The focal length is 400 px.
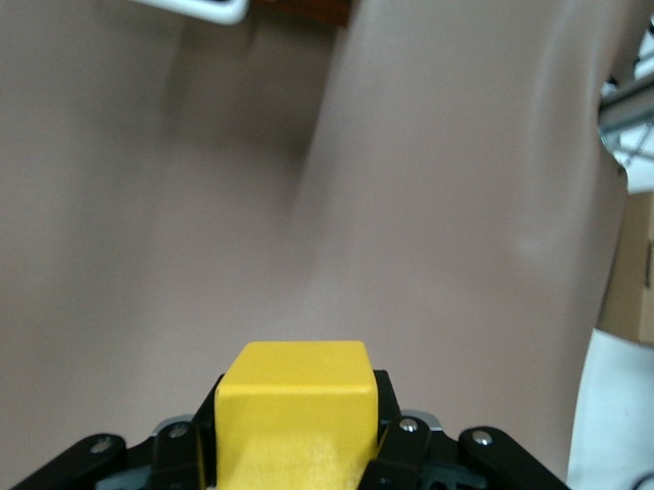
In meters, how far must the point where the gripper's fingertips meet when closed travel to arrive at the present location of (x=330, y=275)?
0.272

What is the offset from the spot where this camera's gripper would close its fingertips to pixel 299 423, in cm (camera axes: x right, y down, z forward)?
(0.2, -0.5, -4.2)

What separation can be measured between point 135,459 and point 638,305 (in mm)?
511

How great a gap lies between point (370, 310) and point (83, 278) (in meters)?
0.307

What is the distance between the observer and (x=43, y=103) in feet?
1.351

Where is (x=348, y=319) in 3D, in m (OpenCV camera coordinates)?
(0.021, 0.080, 0.435)

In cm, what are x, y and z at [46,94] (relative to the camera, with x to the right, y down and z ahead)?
(-29.8, -16.0, 41.2)

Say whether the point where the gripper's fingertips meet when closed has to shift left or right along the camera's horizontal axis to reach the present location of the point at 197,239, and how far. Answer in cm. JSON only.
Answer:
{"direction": "left", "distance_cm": 13.0}

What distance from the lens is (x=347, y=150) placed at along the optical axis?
0.438 metres

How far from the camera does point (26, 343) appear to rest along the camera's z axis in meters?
0.406

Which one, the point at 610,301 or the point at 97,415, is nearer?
the point at 97,415

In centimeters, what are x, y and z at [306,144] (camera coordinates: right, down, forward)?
(-2.6, -11.2, 43.4)

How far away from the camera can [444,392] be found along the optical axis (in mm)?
442

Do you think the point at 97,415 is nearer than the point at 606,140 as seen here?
Yes

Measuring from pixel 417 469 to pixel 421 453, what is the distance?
0.012m

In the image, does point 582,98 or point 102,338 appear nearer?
point 102,338

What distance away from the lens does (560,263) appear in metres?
0.456

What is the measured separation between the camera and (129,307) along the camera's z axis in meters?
0.416

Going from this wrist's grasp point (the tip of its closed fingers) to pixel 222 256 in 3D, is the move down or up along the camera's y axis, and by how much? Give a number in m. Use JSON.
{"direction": "up", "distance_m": 0.049}

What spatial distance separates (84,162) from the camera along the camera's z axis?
41.4cm

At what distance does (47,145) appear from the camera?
41.1 cm

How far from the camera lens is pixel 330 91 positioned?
0.437 m

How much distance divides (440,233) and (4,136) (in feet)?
1.561

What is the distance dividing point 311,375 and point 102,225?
1.222 ft

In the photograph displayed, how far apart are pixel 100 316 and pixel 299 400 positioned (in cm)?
37.4
